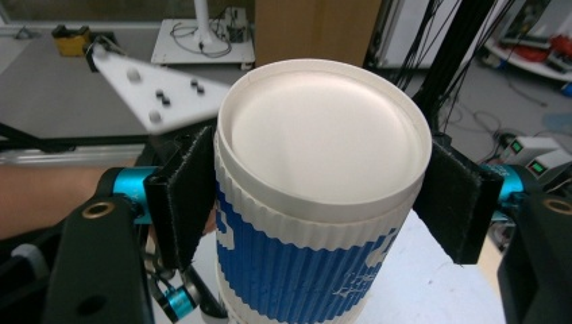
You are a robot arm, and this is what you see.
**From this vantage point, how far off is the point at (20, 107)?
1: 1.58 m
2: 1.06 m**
1: 1.58 m

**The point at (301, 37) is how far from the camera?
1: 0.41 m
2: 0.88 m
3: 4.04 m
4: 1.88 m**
4: 1.88 m

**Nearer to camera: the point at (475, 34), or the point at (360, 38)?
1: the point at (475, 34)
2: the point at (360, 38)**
1: the point at (475, 34)

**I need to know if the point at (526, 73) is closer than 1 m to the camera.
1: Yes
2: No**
2: No

